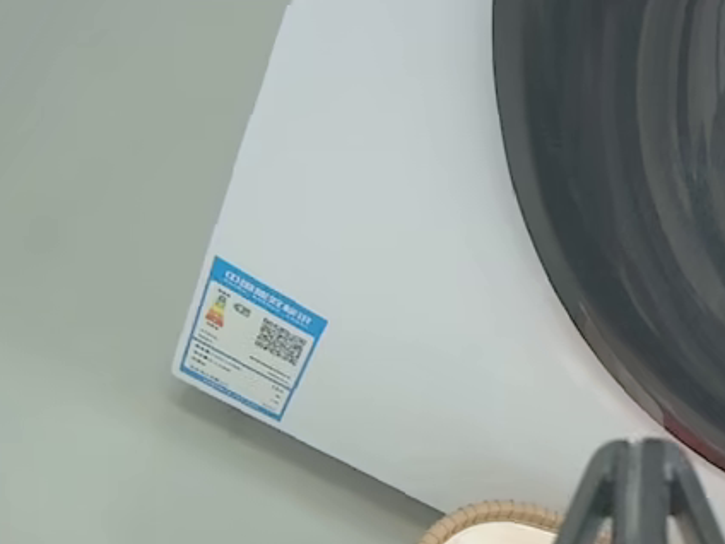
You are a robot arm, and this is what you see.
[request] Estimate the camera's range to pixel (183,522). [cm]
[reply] Around 57.5 centimetres
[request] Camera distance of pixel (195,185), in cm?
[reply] Around 80.4 centimetres
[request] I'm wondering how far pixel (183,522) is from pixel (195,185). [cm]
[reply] Around 32.6 centimetres
